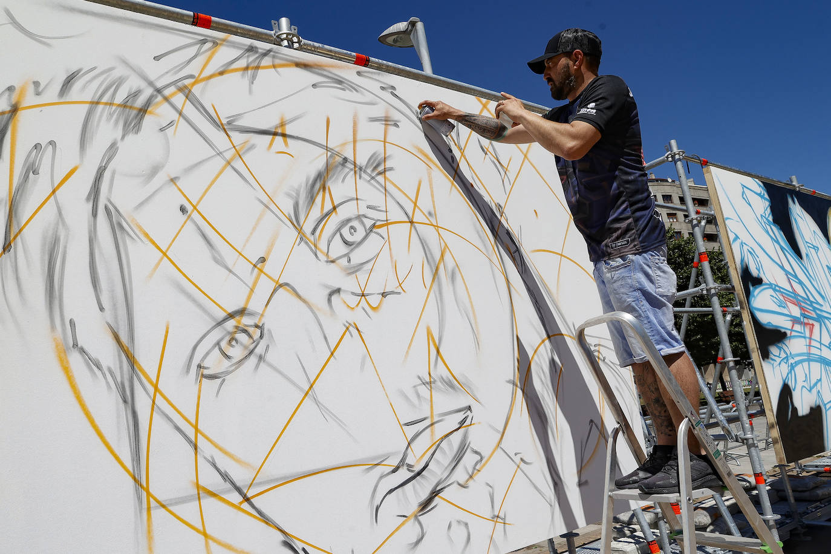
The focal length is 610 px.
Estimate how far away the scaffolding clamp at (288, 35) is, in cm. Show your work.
Opposite edges: (287, 17), (287, 47)
Actual span ≈ 9.7 cm
Apparent span = 47 − 17 = 30 px
Distance from the camera = focal length × actual span ÷ apparent span = 610 × 9.7 ÷ 30 = 197.2 cm
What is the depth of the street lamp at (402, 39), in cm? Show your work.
Opposite edges: (378, 37), (432, 73)
Actual span ≈ 34.5 cm
Apparent span = √((432 − 378)² + (73 − 37)²) = 65 px
Distance from the camera = focal length × actual span ÷ apparent span = 610 × 34.5 ÷ 65 = 323.8 cm
